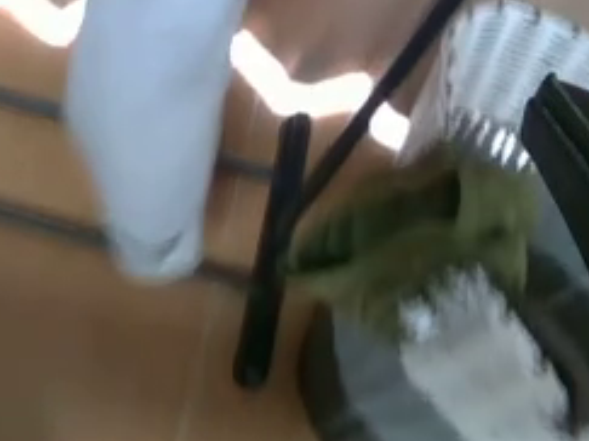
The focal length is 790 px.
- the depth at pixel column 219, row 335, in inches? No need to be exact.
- 40 in.
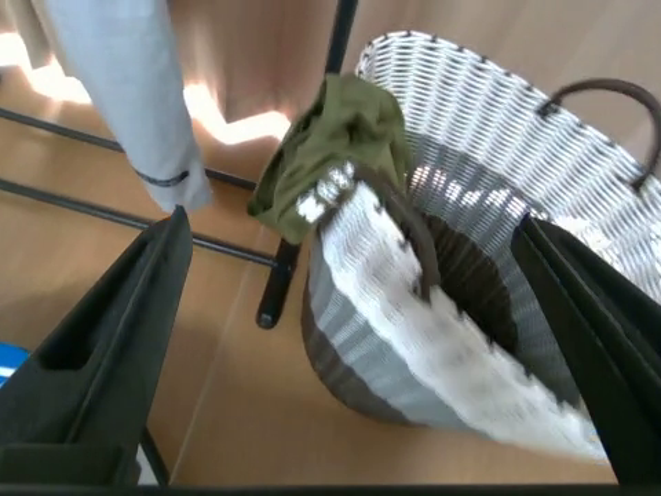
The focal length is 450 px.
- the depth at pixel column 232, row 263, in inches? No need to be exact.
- 34 in.
